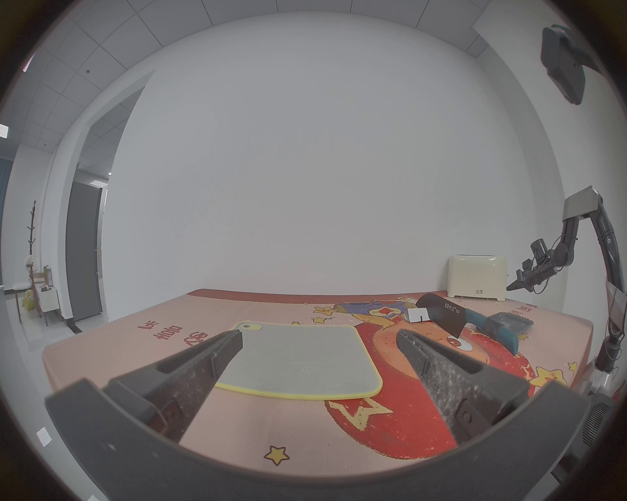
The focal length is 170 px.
Q1. Where along the depth axis is the surface at 368,161, counting from the camera? A rough figure will do.
A1. Close to 62 cm.

Q2. How far does the surface at 222,307 lie from the point of view of this shot? A rough figure will do.
A2. 43 cm from the camera.

Q3. In this photo, does the surface at 182,341 lie less than 18 cm from the point the shot was taken from?
A3. No

Q4. Give the depth of the surface at 318,363 relative to the camera. A rough figure will do.
A4. Its depth is about 22 cm.

